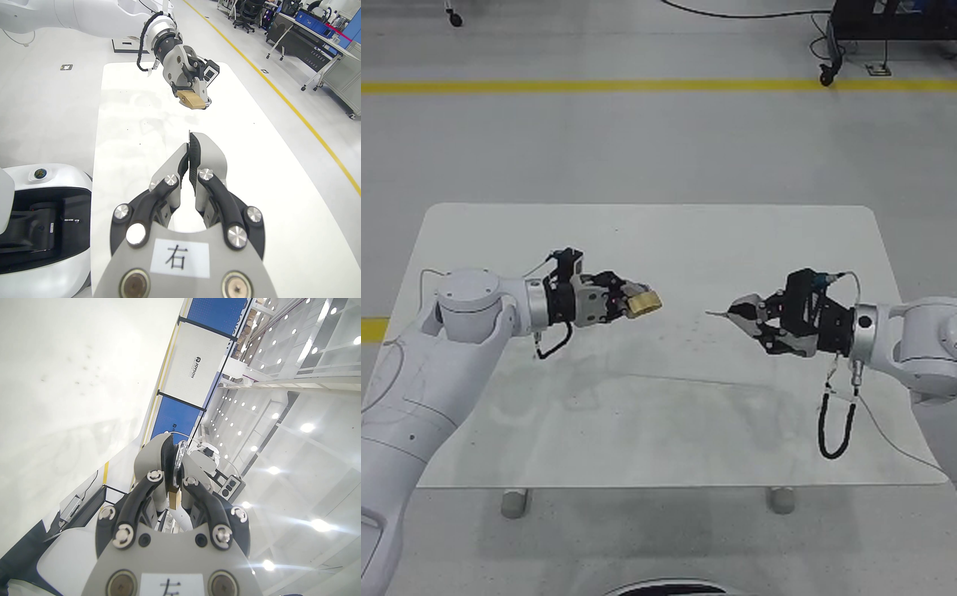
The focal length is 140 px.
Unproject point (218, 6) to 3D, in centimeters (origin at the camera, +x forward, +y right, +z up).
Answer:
(419.8, 132.6, 495.2)

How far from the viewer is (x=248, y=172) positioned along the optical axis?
37.9cm

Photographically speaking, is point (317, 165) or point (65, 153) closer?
point (65, 153)

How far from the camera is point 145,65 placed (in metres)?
0.61

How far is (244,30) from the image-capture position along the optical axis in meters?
3.50

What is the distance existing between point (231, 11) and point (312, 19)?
2.70m

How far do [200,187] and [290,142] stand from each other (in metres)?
1.88

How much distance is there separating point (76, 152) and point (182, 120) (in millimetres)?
1178

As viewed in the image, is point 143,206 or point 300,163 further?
point 300,163

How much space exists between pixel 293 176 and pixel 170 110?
1.416 feet

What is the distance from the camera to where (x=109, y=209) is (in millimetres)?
301

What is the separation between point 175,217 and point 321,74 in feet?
11.05

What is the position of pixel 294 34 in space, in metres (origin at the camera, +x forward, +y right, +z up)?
(2.293, 2.204, 2.210)

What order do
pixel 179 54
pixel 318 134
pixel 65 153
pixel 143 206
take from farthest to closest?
pixel 318 134 → pixel 65 153 → pixel 179 54 → pixel 143 206

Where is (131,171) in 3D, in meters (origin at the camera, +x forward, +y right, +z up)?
(0.349, -0.122, -0.057)

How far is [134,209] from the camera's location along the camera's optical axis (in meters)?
0.08

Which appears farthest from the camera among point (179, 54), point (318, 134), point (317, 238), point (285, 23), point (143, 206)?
point (285, 23)

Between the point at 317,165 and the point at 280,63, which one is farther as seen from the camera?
the point at 280,63

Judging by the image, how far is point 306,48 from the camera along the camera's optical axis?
2.14 meters

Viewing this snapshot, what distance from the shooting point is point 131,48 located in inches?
81.24

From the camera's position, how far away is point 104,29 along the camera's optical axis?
0.874 ft

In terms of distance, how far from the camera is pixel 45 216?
1.850 feet

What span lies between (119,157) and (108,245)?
0.646ft
